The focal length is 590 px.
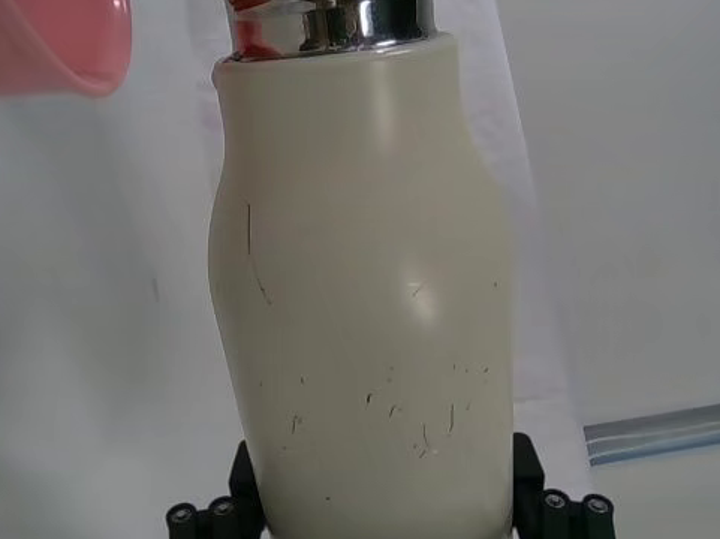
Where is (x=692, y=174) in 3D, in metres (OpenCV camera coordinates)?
(0.417, -0.119, 0.732)

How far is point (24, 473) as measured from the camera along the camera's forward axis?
0.670 feet

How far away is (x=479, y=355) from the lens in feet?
0.437

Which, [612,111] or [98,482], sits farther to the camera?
[612,111]

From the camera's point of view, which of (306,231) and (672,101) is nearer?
(306,231)

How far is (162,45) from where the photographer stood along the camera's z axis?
18.36 inches

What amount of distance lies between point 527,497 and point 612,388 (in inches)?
26.92

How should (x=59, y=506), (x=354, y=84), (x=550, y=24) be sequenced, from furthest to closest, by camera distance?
(x=550, y=24)
(x=59, y=506)
(x=354, y=84)

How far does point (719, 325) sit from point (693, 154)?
0.223 metres

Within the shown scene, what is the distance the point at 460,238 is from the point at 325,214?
29 mm

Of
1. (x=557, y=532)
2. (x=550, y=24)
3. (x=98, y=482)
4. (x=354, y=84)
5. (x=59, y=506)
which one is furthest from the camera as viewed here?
(x=550, y=24)

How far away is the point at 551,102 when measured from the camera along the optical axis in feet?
2.367

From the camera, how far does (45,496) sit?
0.213m

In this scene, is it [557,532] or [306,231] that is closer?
[306,231]

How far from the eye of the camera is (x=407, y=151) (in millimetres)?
116

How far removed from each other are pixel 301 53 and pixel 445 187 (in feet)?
0.128

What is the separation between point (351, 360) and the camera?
126 millimetres

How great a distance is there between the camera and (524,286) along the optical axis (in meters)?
0.566

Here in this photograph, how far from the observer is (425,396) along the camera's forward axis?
130 mm

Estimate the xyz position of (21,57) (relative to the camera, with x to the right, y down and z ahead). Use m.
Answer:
(-0.054, -0.034, 0.094)

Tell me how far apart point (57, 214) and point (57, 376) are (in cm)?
7.2

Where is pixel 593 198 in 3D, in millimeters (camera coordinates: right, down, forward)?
(294, -90, 739)

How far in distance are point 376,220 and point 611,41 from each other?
712mm
